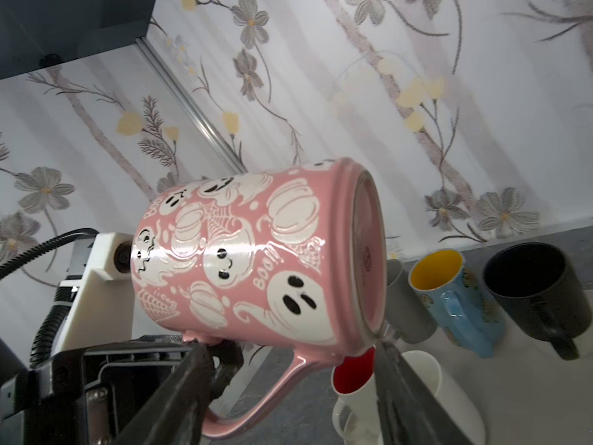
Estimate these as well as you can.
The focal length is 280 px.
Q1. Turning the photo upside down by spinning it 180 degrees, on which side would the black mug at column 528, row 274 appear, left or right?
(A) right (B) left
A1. (B)

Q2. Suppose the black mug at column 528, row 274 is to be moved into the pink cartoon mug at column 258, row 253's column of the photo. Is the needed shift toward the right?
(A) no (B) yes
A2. (A)

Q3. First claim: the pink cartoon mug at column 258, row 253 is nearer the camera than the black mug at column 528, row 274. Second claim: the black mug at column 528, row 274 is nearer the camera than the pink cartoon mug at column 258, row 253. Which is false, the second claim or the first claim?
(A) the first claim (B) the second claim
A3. (B)

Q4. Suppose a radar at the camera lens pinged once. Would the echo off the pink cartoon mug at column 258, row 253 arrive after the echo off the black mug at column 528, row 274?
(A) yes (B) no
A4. (B)

